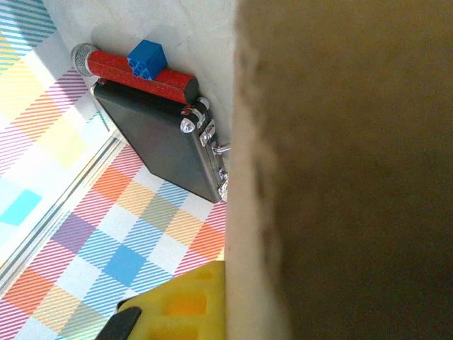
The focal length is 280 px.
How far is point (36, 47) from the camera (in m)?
0.473
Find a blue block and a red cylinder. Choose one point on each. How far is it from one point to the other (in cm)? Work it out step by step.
Blue block: pixel (146, 59), depth ≈ 36.3 cm
Red cylinder: pixel (156, 84), depth ≈ 39.2 cm
Gap across the image ≈ 2.6 cm
Depth gap = 39.2 − 36.3 = 2.9 cm
Distance = √(gap across the image² + depth gap²) = √(2.6² + 2.9²) = 3.9 cm
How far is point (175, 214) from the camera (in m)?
0.846
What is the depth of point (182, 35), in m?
0.338
